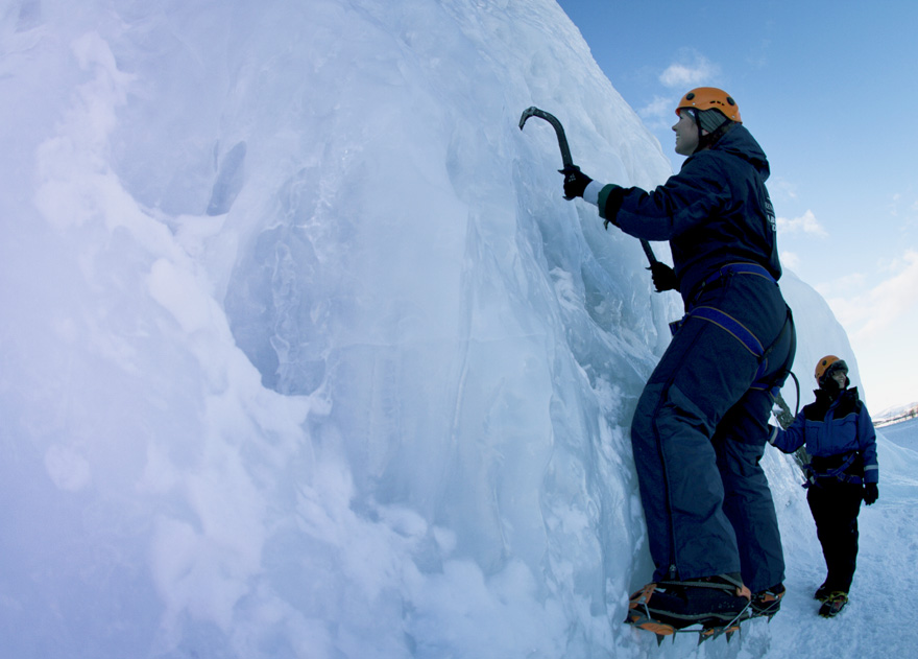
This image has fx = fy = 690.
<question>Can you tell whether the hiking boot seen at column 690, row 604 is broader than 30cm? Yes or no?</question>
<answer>no</answer>
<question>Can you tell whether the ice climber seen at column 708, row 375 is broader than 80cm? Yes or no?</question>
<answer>no</answer>
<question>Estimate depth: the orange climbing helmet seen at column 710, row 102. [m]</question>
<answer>roughly 2.443m</answer>
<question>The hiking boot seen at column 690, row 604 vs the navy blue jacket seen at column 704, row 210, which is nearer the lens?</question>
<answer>the hiking boot</answer>
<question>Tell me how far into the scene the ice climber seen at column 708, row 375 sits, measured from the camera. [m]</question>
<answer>roughly 2.039m</answer>
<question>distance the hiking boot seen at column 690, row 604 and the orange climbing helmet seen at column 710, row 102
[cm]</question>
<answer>roughly 167.2cm</answer>
